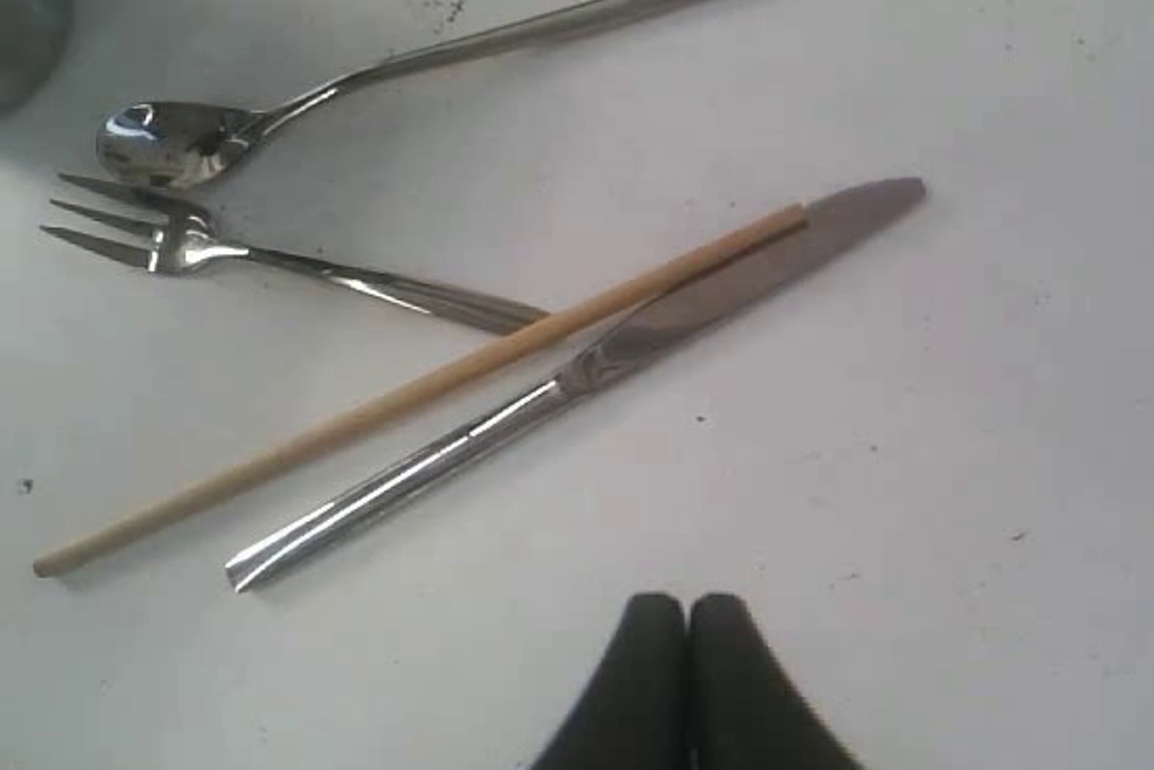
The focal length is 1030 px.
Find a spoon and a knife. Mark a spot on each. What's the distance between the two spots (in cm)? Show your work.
Spoon: at (163, 142), depth ≈ 31.1 cm
Knife: at (842, 220), depth ≈ 26.7 cm
Offset in the image plane ≈ 19.9 cm
Depth offset = 31.1 - 26.7 = 4.4 cm
Total distance = √(offset in the image plane² + depth offset²) = √(19.9² + 4.4²) = 20.4 cm
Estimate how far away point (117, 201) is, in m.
0.316
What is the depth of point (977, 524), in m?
0.248
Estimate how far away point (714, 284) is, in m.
0.270
